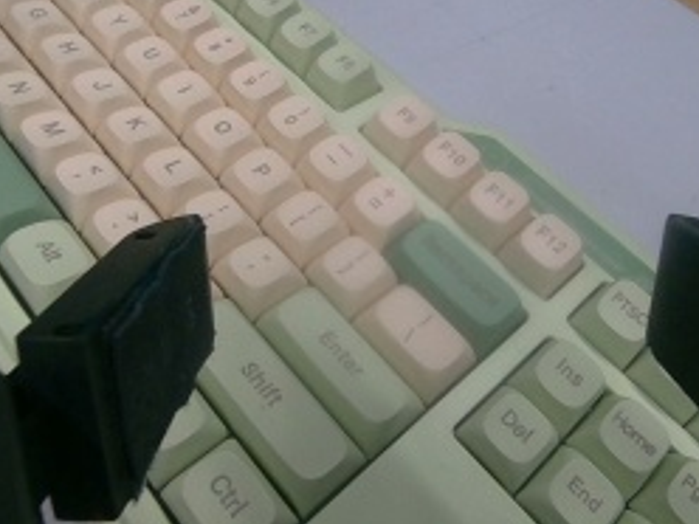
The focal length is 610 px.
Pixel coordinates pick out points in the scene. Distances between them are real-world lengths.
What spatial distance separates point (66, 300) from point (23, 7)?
16.0 centimetres

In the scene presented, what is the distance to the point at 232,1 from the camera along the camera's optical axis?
0.21m

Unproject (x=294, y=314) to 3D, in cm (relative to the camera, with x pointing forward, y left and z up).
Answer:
(14.6, 1.3, -1.2)

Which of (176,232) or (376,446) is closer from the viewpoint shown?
(176,232)

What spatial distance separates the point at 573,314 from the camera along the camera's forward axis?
16.1 cm

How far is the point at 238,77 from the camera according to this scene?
7.27 inches

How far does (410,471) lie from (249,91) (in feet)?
0.38

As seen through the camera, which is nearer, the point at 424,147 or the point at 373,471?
the point at 373,471

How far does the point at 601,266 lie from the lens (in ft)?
0.56

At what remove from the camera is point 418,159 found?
17.8 centimetres

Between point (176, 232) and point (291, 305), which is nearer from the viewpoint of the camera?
point (176, 232)

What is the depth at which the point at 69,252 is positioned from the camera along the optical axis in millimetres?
147

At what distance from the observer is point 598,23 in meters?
0.32

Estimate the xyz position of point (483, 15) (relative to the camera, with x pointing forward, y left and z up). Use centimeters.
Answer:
(29.8, -6.7, 12.4)

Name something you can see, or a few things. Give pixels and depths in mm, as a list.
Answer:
- keyboard [212, 133]: 174 mm

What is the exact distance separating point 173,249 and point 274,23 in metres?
0.14

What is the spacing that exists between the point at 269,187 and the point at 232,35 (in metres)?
0.06

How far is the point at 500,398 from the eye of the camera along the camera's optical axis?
14.1cm
